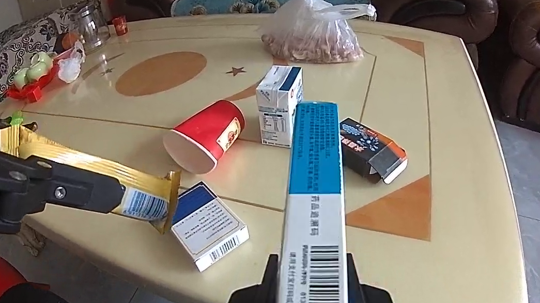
<question>how long the red cup located at (197, 144) in real life
Answer in centimeters. Reply in plain English.</question>
<answer>10.2 cm.</answer>
<question>What's the z-distance of the blue-and-white box located at (209, 230) from the camera? Answer in centimeters. Reply in plain English.</question>
<answer>I'd say 28.8 cm.</answer>
<question>What's the z-distance of the red cup located at (197, 144) from the camera? Answer in centimeters. Reply in plain English.</question>
<answer>I'd estimate 33.1 cm.</answer>
